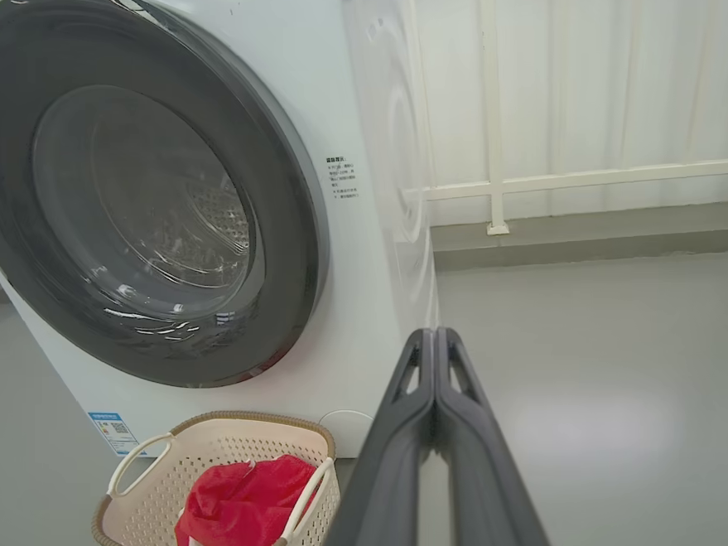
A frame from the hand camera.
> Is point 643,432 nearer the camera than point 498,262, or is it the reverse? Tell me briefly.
Point 643,432 is closer.
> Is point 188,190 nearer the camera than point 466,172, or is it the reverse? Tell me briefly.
Point 188,190 is closer.
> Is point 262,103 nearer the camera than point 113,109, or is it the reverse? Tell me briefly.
Point 262,103 is closer.
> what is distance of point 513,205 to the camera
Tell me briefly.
I'd say 1345 mm.
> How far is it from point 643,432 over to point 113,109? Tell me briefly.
Best guess: 873 mm.
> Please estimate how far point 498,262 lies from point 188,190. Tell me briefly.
Close to 935 mm.
